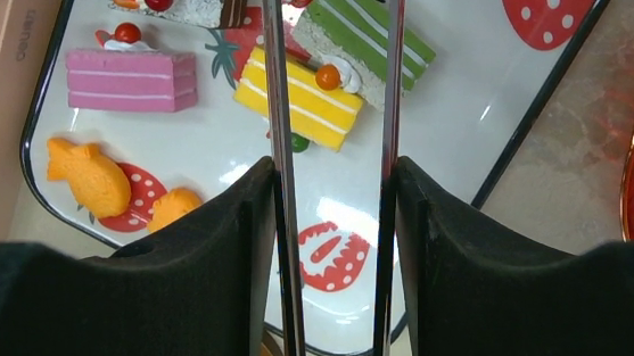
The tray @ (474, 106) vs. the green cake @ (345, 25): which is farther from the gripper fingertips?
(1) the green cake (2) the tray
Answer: 2
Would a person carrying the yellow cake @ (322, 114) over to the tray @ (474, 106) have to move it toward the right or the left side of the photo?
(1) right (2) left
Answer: 1
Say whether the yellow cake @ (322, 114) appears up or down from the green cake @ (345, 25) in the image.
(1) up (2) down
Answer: 2
